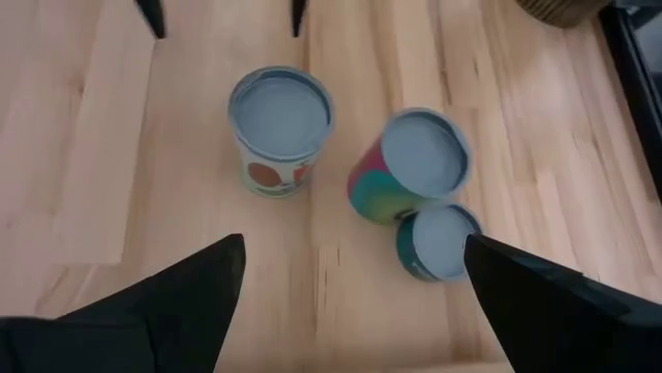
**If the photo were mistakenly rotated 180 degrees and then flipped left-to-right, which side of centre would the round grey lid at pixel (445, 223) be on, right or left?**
right

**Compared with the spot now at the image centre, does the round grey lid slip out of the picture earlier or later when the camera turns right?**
later

